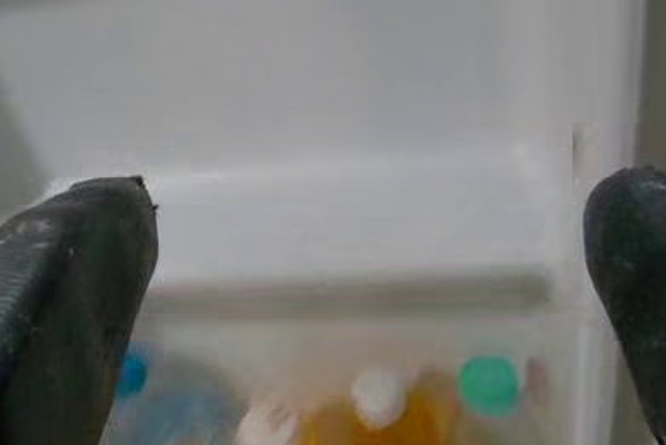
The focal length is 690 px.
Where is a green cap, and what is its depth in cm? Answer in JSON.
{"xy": [488, 381], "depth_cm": 36.0}
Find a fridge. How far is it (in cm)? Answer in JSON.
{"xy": [373, 11], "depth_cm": 29.5}
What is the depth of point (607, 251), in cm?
9.6
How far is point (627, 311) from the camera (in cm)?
9.1
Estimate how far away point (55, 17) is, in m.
0.329
